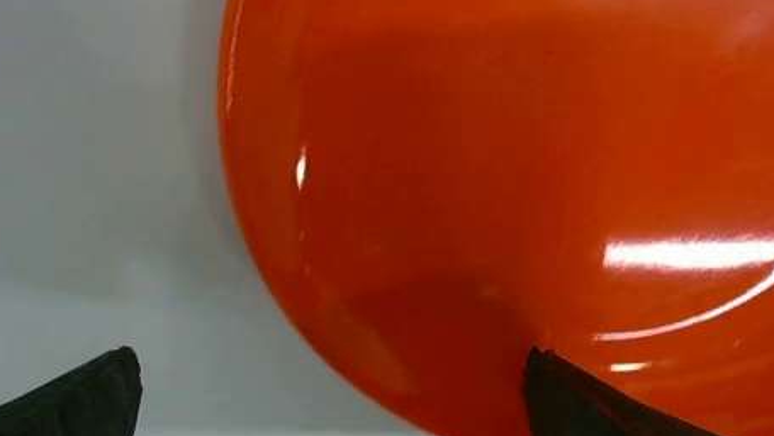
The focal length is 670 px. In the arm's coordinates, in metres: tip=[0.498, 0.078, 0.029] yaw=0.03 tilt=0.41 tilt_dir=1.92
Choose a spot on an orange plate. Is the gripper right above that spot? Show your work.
Orange plate: at (577, 116)
Going straight down, the gripper lands at: (336, 340)
Error right in the image ≈ 0.048 m
Error up in the image ≈ 0.056 m
Image right, in the arm's axes = (cos(yaw), sin(yaw)) = (cos(0.03), sin(0.03)) = (1.000, 0.030)
Image up, in the arm's axes = (-sin(yaw), cos(yaw)) = (-0.030, 1.000)
Move = error right × image right + error up × image up = 0.048 × (1.000, 0.030) + 0.056 × (-0.030, 1.000) = (0.046, 0.057) m
Target = tip + move = (0.498, 0.078) + (0.046, 0.057) = (0.544, 0.135) m
Distance to move = √(0.046² + 0.057²) = 0.073 m
Lined up (within 0.02 m)? 0.073 ≥ 0.02, so no
